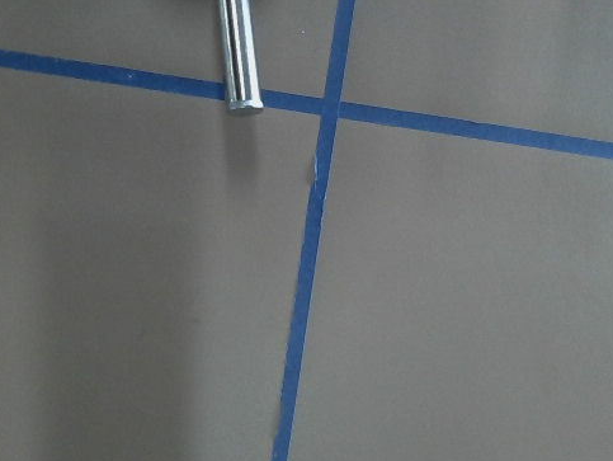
Next, the distance between the surface at [59, 33] and the surface at [543, 62]. (Unit: centimeters)
28.9
Depth to the surface at [543, 62], please. (Unit: centimeters)
35.5
distance from camera to the surface at [196, 450]? (Unit: centimeters)
36.4
Range to the surface at [51, 321]? (Unit: centimeters)
35.5
I'd like the distance from the camera to the surface at [556, 376]. (Unit: centimeters)
37.0
